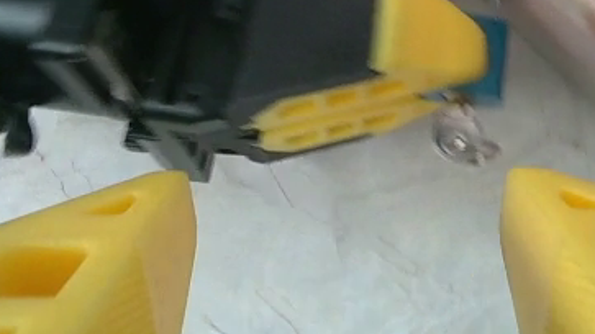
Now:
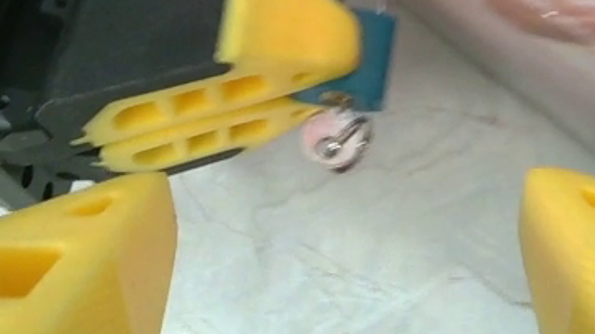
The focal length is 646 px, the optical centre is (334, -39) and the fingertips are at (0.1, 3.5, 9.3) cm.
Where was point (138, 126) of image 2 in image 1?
[295, 117]
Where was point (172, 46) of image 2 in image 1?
[333, 54]
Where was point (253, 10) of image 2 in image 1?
[400, 25]
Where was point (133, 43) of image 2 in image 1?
[300, 51]
